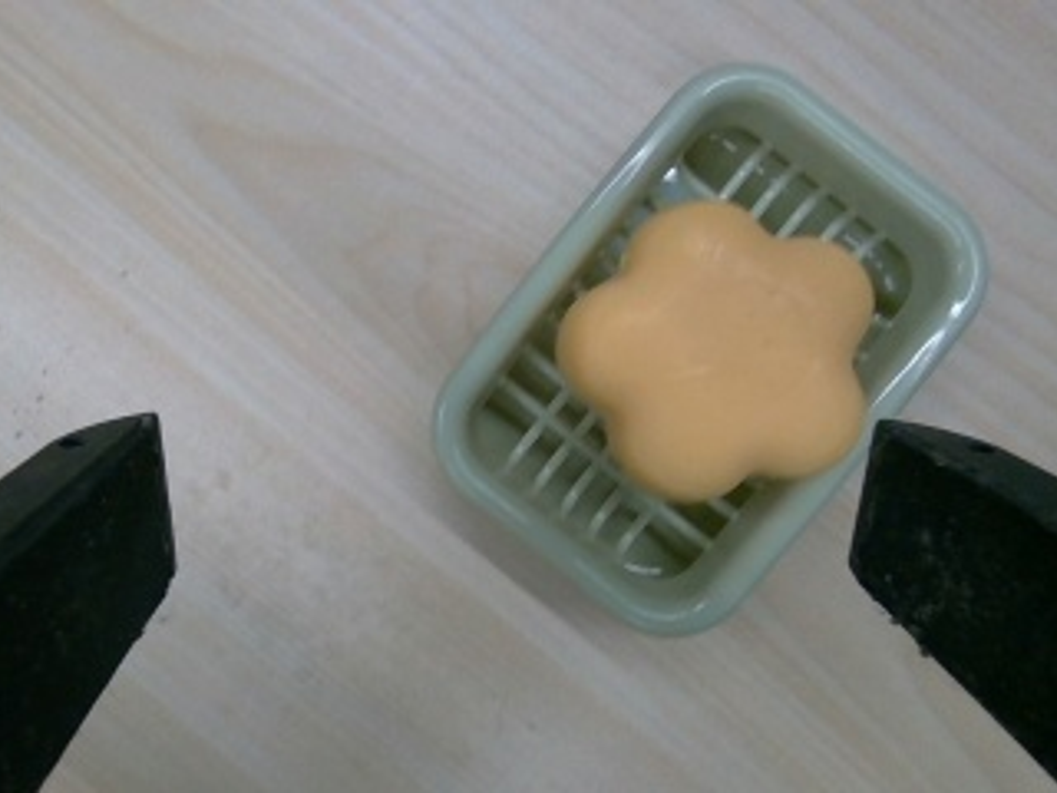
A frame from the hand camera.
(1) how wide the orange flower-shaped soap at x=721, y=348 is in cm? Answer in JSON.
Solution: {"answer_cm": 6.2}
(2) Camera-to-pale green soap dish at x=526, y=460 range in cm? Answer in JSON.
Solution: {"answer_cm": 19.1}
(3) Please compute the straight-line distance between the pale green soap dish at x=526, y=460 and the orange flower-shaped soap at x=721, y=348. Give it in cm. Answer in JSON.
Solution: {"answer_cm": 6.3}
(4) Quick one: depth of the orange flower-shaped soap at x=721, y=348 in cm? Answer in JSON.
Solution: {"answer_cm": 14.7}
